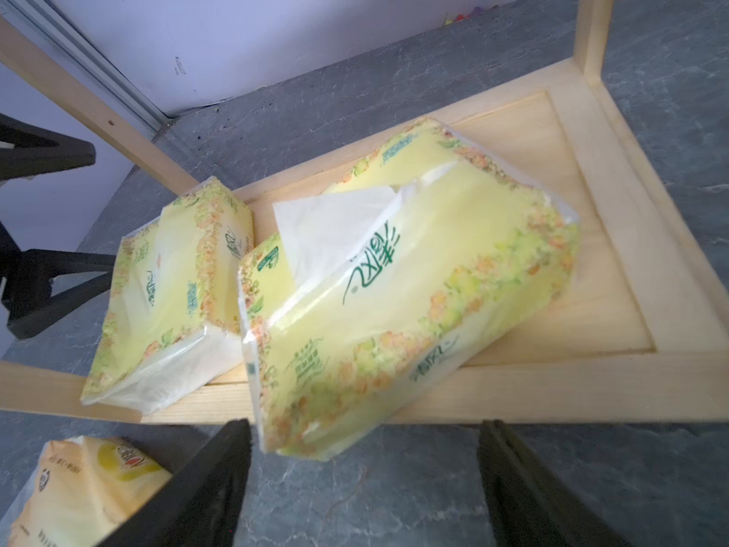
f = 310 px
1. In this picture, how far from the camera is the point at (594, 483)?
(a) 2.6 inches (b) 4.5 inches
b
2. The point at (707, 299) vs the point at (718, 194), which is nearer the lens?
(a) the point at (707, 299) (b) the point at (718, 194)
a
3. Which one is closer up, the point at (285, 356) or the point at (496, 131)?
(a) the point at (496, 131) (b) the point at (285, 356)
b
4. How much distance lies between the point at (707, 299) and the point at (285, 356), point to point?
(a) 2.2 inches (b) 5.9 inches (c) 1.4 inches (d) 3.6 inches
b
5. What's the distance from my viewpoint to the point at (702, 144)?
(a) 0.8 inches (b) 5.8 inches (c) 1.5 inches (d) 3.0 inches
b
